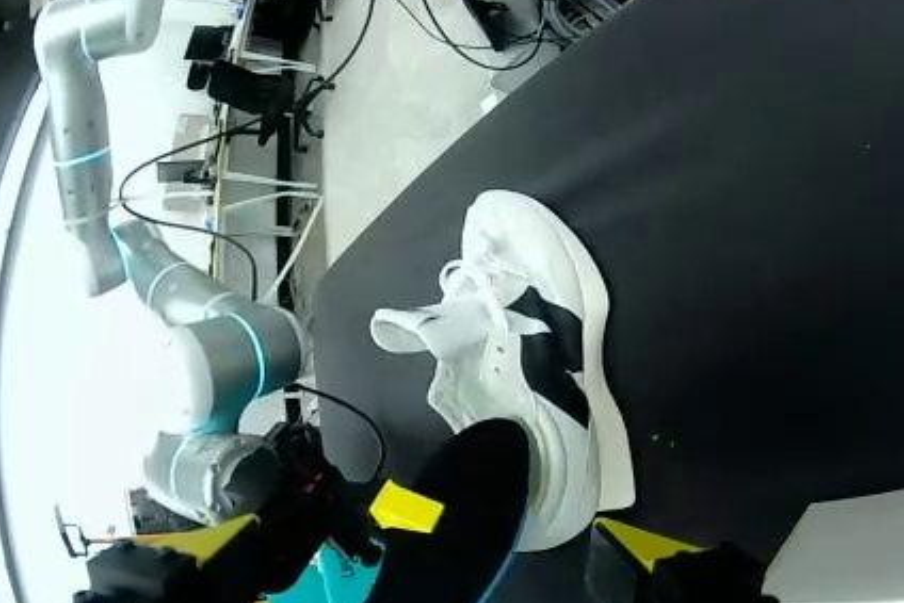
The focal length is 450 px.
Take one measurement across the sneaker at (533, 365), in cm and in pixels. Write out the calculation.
True size ≈ 14.5 cm
Edge pixels: (449, 424), (606, 314)
Size in the image = √((606 − 449)² + (424 − 314)²) = 192 px
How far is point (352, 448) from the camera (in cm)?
73.4
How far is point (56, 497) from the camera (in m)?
2.252
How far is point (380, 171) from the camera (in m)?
2.238
